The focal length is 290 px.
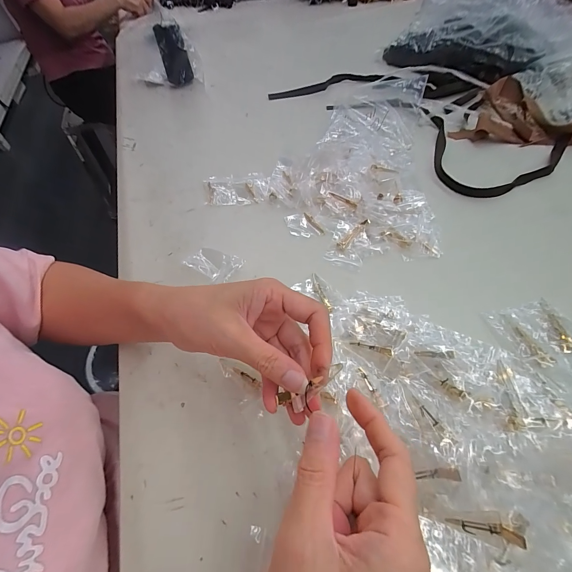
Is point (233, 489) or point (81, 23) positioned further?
point (81, 23)

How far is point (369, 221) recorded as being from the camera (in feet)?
1.268

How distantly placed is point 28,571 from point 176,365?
0.519 ft

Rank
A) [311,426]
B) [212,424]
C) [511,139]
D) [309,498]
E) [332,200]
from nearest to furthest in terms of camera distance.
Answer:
[309,498] < [311,426] < [212,424] < [332,200] < [511,139]

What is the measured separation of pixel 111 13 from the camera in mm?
1050

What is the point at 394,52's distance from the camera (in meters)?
0.704

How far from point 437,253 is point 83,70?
4.740 feet

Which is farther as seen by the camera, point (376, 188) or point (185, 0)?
point (185, 0)

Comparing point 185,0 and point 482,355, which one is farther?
point 185,0

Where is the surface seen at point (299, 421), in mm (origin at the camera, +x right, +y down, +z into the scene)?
(10, 96, 207)

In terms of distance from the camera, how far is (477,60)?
2.053 feet

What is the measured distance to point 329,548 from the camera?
0.434 feet

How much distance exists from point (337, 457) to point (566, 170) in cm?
56.3

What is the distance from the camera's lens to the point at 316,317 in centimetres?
20.2

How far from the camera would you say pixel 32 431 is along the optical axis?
187 mm

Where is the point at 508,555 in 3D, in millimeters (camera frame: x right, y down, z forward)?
(139, 169, 183)

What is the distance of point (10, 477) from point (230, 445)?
142mm

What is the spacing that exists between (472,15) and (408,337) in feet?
2.479

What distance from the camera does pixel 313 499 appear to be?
14.1 cm

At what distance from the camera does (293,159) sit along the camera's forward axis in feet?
1.513

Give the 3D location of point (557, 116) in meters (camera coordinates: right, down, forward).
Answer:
(0.490, -0.306, 0.528)

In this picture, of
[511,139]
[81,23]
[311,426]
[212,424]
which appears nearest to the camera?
[311,426]

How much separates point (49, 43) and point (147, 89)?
2.397 feet
